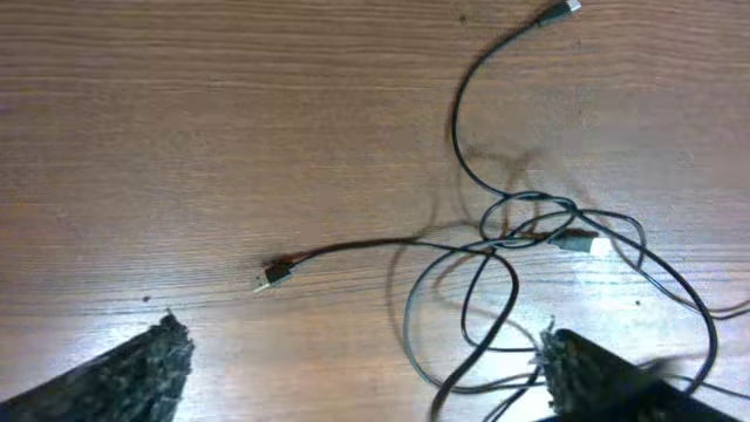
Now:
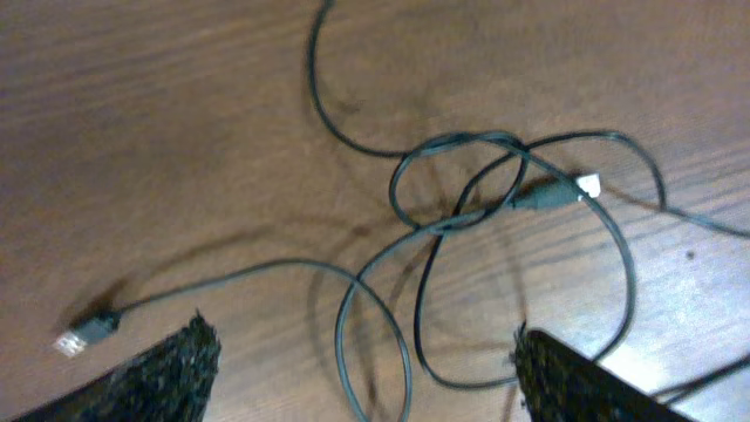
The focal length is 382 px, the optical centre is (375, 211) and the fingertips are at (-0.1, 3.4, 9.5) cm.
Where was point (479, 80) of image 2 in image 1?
[565, 153]
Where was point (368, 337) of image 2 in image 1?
[423, 295]
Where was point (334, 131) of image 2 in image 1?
[462, 162]
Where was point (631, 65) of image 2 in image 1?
[666, 172]
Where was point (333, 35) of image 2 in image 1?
[477, 88]
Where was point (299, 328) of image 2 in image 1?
[380, 280]
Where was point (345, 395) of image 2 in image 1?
[401, 326]
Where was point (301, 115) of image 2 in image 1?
[435, 141]
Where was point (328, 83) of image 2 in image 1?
[463, 125]
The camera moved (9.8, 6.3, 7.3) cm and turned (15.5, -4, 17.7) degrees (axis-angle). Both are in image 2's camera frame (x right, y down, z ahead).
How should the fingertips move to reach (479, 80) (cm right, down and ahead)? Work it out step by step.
Match in image 1: (565, 153)
Lens distortion: small
With the camera's turn undone = (565, 153) rotated by (-15.5, 4, -17.7) degrees = (582, 195)
Shift in y = 195 − 80 = 115 px
Pixels from centre = 195 − 211 = -16 px
Depth = (focal length × move down − pixels from centre × move ahead) / shift = (382 × 6.3 − (-16) × 7.3) / 115 = (2406.6 − (-116.8)) / 115 = 2523.4 / 115 = 21.9 cm
Right of the camera = (x − centre x) × depth / focal length = (479 − 375) × 21.9 / 382 = 6.0 cm
Down from the camera = (y − centre y) × depth / focal length = (80 − 211) × 21.9 / 382 = -7.5 cm
From the fingertips = (right, down, depth) − fingertips = (6.0, -7.5, 21.9) − (-0.1, 3.4, 9.5) = (6.1, -10.9, 12.4) cm
Between the fingers? no
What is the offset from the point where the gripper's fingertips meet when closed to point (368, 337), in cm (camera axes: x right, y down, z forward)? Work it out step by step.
Match in image 1: (423, 295)
Lens distortion: small
With the camera's turn undone = (423, 295) rotated by (-15.5, 4, -17.7) degrees = (499, 387)
Shift in x = 499 − 368 = 131 px
Pixels from centre = 499 − 375 = 124 px
Depth = (focal length × move right − pixels from centre × move ahead) / shift = (382 × 9.8 − 124 × 7.3) / 131 = (3743.6 − 905.2) / 131 = 2838.4 / 131 = 21.7 cm
Right of the camera = (x − centre x) × depth / focal length = (368 − 375) × 21.7 / 382 = -0.4 cm
Down from the camera = (y − centre y) × depth / focal length = (337 − 211) × 21.7 / 382 = 7.2 cm
From the fingertips = (right, down, depth) − fingertips = (-0.4, 7.2, 21.7) − (-0.1, 3.4, 9.5) = (-0.3, 3.8, 12.2) cm
Between the fingers? no
